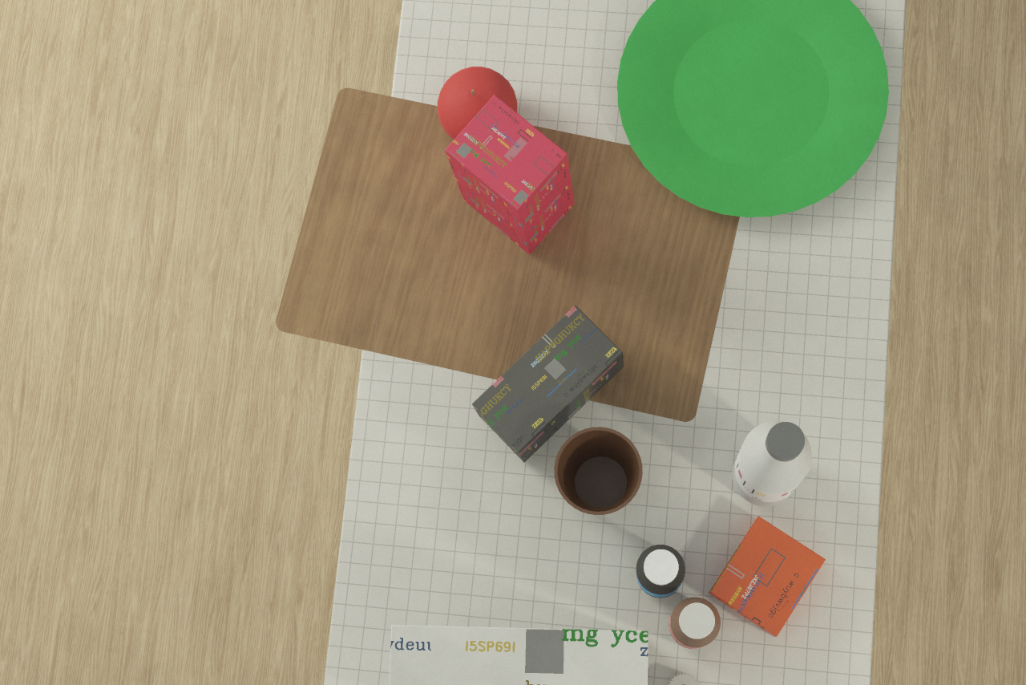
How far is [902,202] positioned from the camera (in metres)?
2.179

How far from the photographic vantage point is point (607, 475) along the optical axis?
153.2cm

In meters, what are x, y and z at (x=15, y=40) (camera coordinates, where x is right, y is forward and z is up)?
(-0.711, 2.326, 0.432)

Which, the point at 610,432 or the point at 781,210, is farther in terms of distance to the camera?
the point at 781,210

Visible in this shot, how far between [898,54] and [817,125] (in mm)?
109

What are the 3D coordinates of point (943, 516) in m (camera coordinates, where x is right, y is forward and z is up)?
(0.553, 2.093, -0.223)

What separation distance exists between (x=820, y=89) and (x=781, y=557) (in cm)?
45.9

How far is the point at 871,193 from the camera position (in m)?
1.570

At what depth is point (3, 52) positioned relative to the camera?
7.624 ft

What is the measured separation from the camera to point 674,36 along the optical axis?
1.607 m

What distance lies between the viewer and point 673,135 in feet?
5.211

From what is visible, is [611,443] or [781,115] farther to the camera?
[781,115]

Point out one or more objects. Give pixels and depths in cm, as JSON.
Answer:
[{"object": "bottle", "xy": [660, 570], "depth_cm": 140.5}]

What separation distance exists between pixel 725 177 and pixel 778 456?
0.374m

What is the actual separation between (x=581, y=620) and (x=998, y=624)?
0.785 metres

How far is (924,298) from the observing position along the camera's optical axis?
7.056 ft

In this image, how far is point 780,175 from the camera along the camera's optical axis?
5.156ft

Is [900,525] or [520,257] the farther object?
[900,525]
